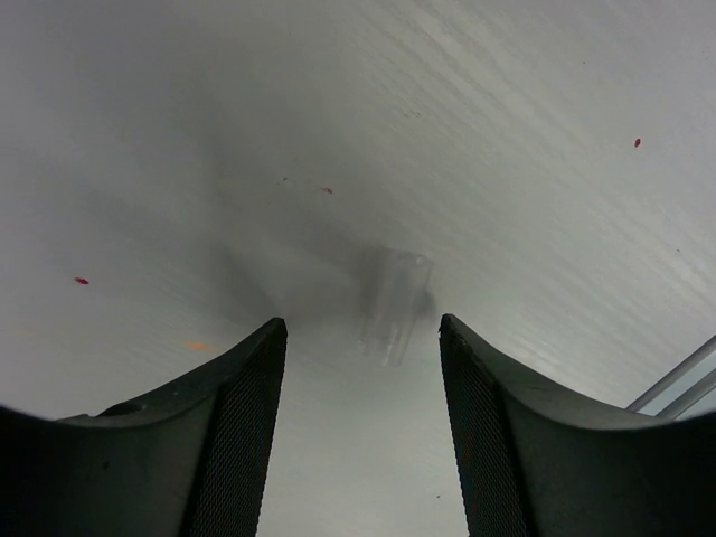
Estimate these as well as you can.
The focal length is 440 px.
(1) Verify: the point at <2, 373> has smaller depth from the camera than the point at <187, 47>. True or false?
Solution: False
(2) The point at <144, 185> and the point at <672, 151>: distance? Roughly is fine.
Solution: I get 6 in.
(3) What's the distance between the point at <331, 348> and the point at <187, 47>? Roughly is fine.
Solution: ~4 in
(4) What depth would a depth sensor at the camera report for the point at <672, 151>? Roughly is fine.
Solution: The point at <672, 151> sits about 5 in away.
